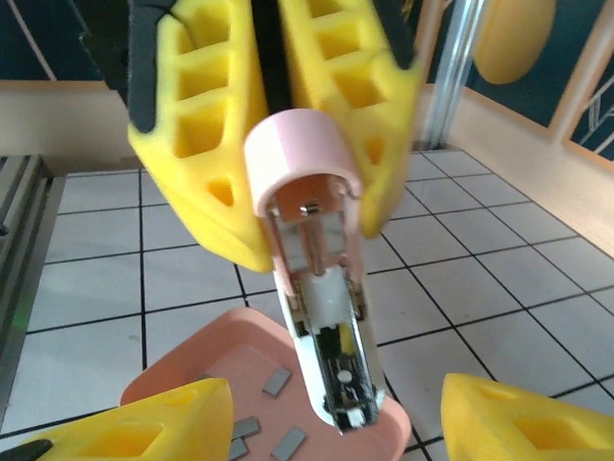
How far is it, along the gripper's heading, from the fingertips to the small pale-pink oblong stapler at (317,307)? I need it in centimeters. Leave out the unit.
3.4
